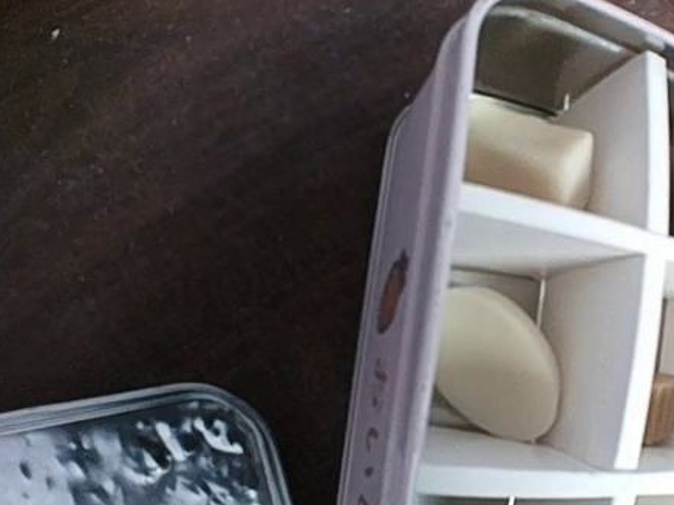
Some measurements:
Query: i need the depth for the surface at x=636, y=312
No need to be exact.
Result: I'd estimate 85 millimetres.
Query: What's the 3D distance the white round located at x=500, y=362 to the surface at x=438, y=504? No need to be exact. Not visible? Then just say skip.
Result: Straight line: 48 millimetres.
